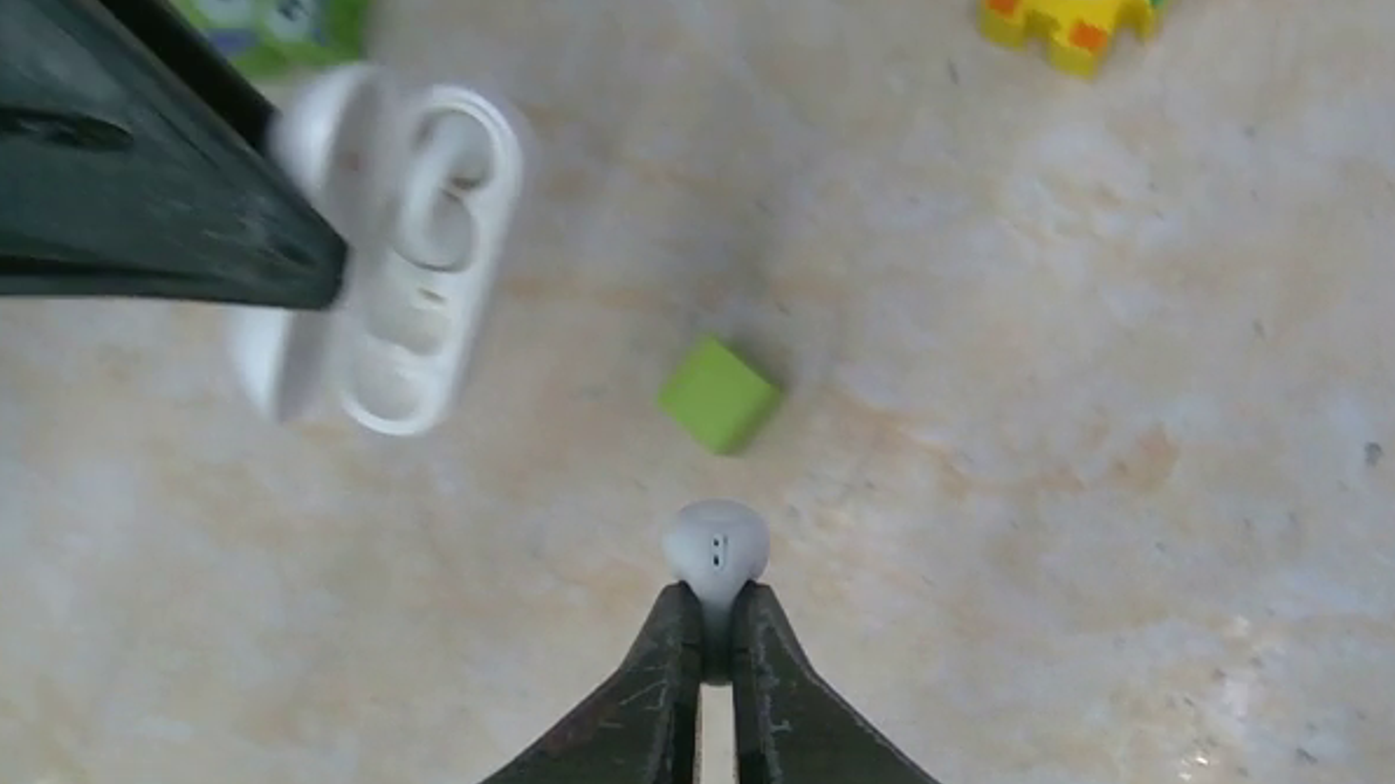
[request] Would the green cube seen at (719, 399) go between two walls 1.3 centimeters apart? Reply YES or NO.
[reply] NO
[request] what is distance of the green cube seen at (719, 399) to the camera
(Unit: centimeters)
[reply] Approx. 28.4 centimeters
